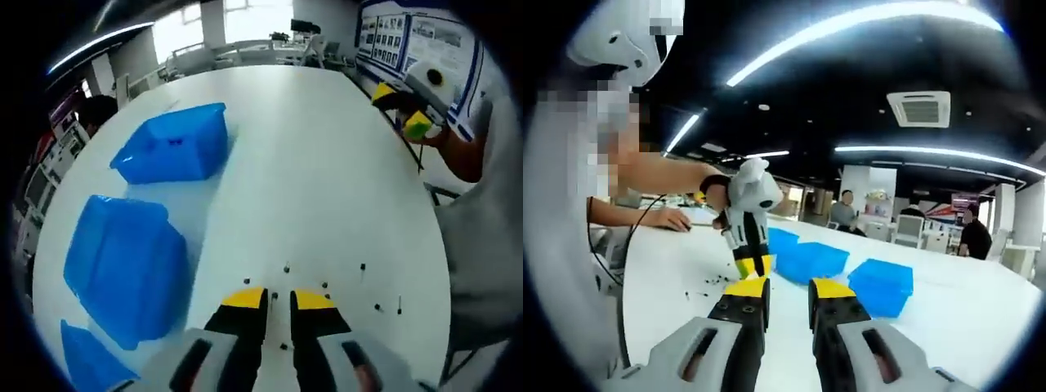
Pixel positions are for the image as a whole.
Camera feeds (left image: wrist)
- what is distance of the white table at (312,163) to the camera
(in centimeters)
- It's about 20.8 centimeters away.
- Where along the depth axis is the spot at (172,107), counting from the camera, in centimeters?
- The depth is 34.7 centimeters.
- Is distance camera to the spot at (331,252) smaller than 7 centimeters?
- no
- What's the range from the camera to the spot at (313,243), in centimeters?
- I'd say 15.5 centimeters.
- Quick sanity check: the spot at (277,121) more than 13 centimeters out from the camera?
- yes
